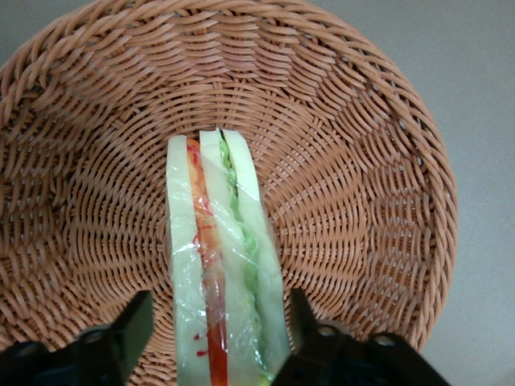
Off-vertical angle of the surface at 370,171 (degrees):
34 deg
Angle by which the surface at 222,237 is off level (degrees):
44 deg
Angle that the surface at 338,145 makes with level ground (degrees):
2 deg
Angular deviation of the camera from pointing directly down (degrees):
11 deg
